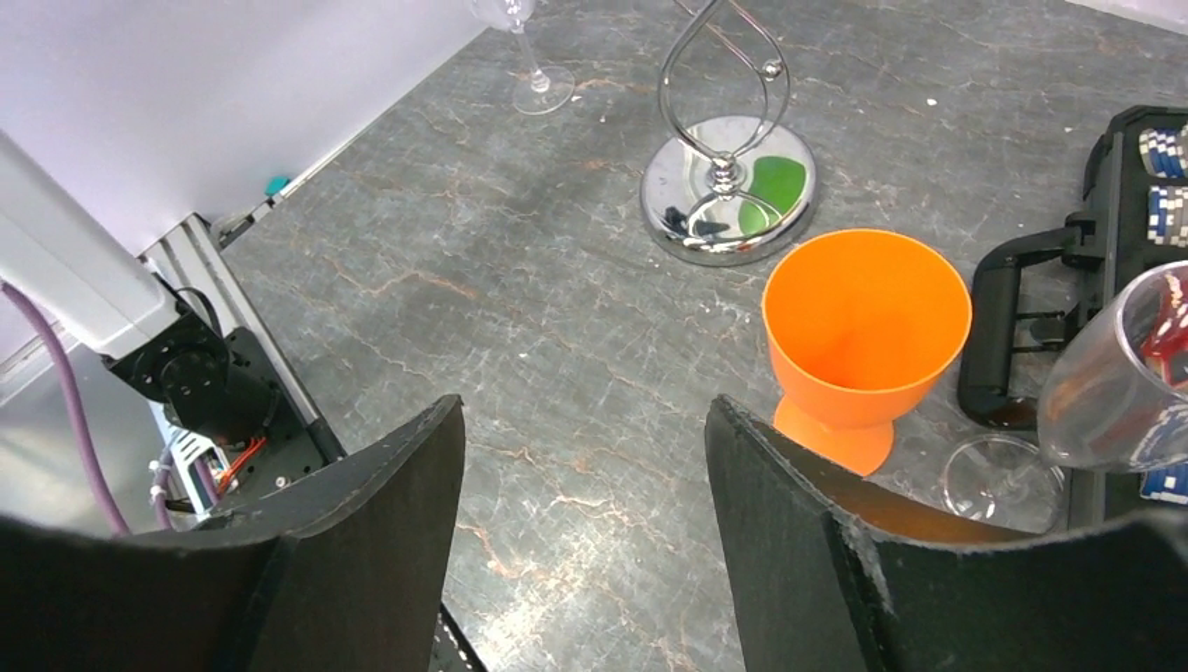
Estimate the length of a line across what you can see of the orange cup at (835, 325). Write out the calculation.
Real size: about 8.1 cm
Edges: (769, 279), (928, 390)
Apparent size = sqrt((928 - 769)^2 + (390 - 279)^2) = 194 px
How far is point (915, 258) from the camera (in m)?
0.272
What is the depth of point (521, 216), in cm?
56.3
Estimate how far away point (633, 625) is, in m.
0.382
